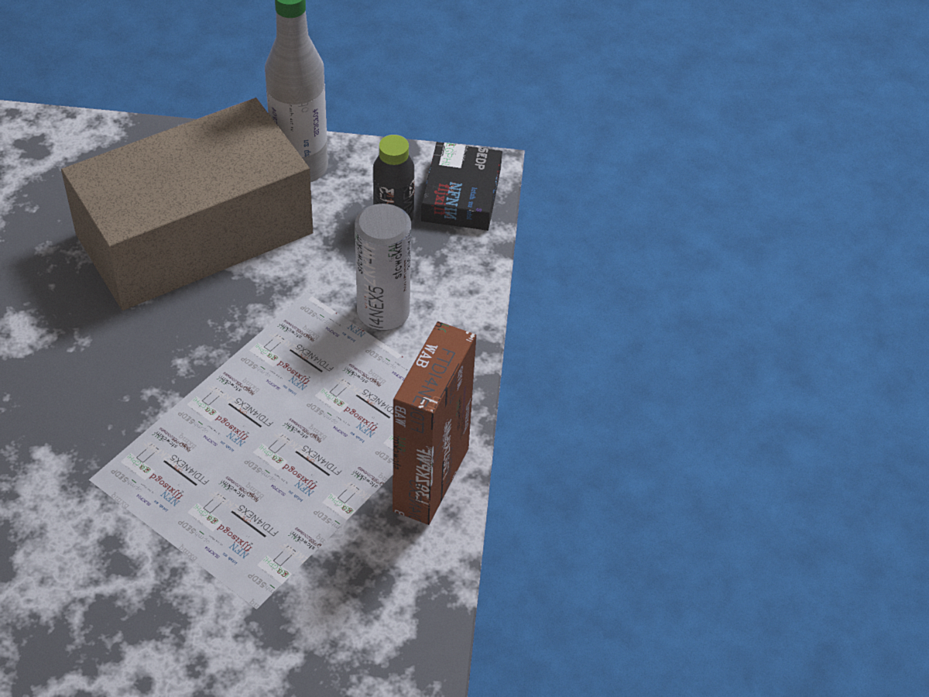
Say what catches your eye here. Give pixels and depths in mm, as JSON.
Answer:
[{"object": "box", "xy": [461, 186], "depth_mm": 1662}]

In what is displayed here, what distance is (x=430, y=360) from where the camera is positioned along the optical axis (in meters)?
1.331

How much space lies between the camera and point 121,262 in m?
1.524

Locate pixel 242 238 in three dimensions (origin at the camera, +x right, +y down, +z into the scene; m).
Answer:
(-0.224, -0.111, 1.595)

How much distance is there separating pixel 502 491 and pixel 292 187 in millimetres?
1017

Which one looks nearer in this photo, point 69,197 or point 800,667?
point 69,197

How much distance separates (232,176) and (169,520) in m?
0.355

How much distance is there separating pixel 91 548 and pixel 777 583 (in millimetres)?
1301

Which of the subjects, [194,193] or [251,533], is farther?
[194,193]

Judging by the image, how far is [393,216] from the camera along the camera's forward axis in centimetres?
148.6

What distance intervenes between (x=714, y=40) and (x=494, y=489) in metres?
1.186

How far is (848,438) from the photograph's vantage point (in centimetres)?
258.2

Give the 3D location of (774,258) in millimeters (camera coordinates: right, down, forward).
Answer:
(555, -162, 2825)

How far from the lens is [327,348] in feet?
5.100

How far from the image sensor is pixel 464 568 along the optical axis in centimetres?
140.5

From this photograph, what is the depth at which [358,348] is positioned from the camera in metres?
1.557

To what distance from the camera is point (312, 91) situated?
1600 millimetres

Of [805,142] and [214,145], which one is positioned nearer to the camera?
[214,145]
